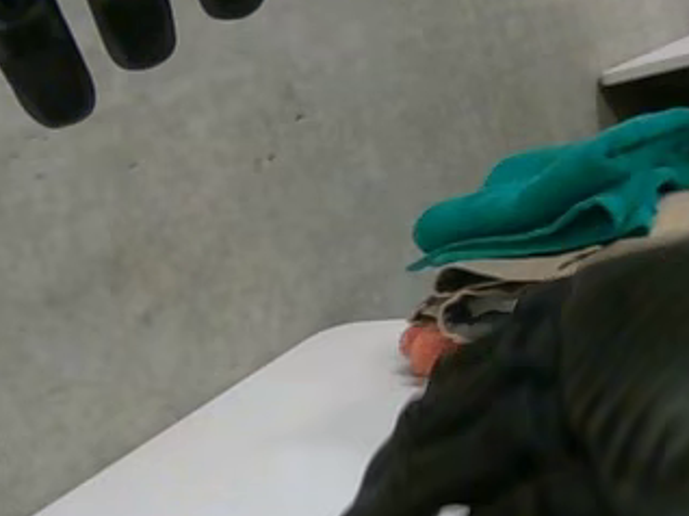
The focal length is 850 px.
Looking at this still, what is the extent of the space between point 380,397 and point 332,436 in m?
0.066

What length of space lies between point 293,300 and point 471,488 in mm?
780

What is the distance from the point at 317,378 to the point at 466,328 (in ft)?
0.734

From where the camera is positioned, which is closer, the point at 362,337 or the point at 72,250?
the point at 72,250

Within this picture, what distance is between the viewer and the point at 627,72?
174.7 centimetres

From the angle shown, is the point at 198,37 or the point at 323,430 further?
the point at 198,37

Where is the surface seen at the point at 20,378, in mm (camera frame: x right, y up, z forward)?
(-271, -102, 724)

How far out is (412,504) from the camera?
220mm

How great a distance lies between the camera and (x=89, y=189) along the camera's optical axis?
31.36 inches

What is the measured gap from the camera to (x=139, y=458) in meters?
0.773

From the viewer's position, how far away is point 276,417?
2.489 feet

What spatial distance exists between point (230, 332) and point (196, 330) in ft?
0.155

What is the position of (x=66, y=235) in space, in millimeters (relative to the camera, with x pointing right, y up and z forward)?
(-247, 19, 774)

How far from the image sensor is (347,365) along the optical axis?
0.840 meters

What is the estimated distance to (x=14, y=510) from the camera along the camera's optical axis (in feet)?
2.321

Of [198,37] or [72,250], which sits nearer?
[72,250]

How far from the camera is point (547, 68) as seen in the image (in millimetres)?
1551

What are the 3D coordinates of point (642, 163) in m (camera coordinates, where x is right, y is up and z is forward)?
(0.215, 0.068, 0.606)

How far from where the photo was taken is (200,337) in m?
0.878

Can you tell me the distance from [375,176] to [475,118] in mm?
291

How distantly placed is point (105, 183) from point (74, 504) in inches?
11.53
